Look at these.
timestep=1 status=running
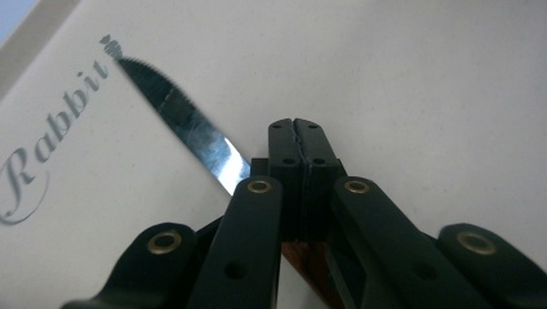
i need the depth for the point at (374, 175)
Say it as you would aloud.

Ten centimetres.

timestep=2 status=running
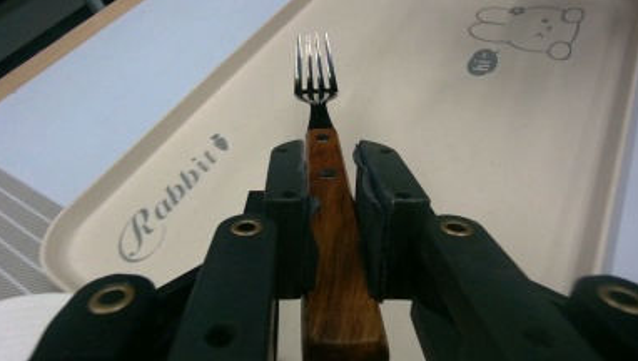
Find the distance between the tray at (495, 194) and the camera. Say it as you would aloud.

Nineteen centimetres.

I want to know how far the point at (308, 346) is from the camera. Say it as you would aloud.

Eight centimetres.

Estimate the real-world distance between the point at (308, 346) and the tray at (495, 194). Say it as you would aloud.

Fifteen centimetres.

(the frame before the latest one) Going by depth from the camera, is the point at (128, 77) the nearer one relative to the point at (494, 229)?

No.

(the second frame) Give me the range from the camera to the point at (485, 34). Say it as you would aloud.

Twenty-eight centimetres.

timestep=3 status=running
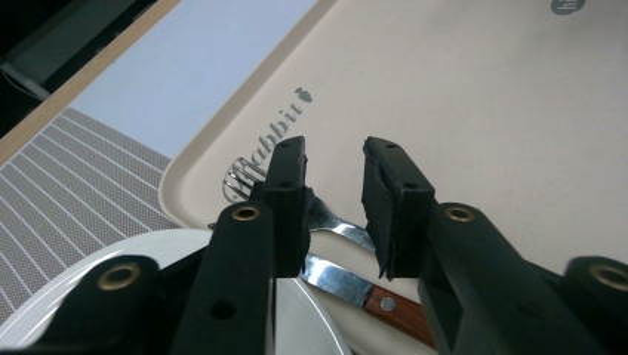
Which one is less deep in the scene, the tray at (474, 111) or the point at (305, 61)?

The tray at (474, 111).

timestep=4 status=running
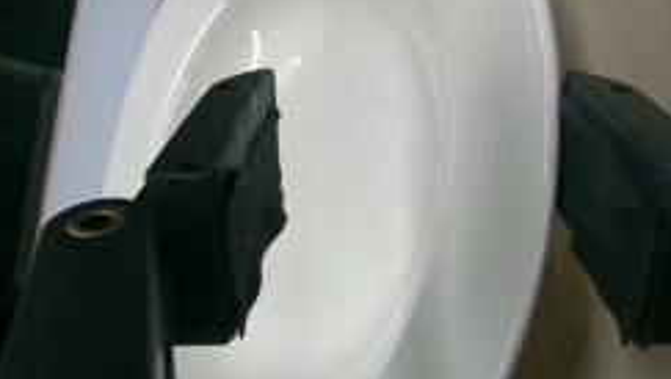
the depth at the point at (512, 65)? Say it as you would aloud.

Eleven centimetres.

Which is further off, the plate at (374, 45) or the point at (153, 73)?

The point at (153, 73).

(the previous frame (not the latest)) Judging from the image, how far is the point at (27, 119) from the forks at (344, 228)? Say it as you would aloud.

Forty-one centimetres.

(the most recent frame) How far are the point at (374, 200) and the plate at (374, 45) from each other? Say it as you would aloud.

Five centimetres.

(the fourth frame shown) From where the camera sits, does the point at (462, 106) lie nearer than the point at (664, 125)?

No.

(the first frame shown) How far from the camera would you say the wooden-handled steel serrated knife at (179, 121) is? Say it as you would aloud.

Thirteen centimetres.

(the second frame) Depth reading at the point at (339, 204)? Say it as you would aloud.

Ten centimetres.

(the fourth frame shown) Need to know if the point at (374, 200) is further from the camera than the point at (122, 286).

Yes.

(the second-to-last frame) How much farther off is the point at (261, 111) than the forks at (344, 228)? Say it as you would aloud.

Seven centimetres.

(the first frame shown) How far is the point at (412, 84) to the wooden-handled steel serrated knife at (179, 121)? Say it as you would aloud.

Ten centimetres.

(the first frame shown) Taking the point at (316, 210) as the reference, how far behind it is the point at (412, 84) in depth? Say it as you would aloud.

Three centimetres.

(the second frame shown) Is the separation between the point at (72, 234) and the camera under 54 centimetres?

Yes.

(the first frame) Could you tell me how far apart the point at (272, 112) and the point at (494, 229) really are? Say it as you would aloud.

Nine centimetres.

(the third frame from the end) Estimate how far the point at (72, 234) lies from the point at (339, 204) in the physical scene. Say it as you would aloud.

Twenty centimetres.

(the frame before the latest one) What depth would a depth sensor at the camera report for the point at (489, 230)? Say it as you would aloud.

Seven centimetres.

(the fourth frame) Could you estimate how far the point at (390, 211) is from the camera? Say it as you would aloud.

Eighteen centimetres.

